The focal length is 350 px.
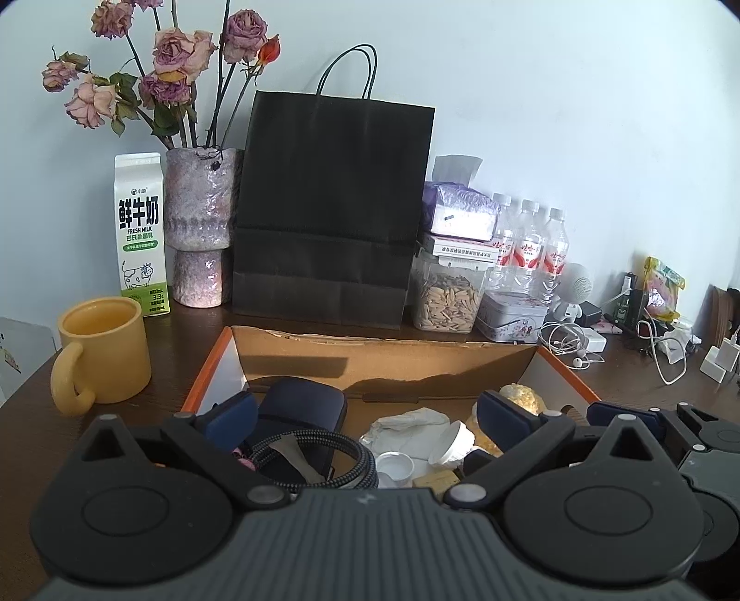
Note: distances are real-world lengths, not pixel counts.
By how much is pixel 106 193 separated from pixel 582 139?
3.148 ft

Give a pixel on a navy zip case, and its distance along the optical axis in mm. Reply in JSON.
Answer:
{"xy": [301, 407], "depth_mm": 279}

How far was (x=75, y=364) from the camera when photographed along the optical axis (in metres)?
0.213

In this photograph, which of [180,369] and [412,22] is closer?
[180,369]

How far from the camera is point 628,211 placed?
60.7cm

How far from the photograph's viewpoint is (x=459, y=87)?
0.501 meters

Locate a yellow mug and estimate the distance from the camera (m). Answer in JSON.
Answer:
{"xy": [104, 347], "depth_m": 0.243}

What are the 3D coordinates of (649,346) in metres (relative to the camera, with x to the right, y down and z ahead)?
(0.612, 0.081, 0.564)

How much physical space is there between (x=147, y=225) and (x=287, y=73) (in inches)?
13.13

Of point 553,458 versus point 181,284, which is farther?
point 181,284

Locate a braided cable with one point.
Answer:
[314, 455]

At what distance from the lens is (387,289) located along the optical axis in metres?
0.501

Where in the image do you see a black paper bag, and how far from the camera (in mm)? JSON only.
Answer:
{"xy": [333, 208], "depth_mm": 461}

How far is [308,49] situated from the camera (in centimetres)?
45.5

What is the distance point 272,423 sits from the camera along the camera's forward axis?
254 millimetres

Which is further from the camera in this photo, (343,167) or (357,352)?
(343,167)

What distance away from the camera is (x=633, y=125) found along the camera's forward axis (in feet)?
1.750

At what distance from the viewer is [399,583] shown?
0.124 feet

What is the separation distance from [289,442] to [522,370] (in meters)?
0.274

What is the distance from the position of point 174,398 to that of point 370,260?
1.032ft

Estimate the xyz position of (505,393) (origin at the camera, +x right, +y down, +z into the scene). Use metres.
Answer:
(0.128, 0.079, 0.298)
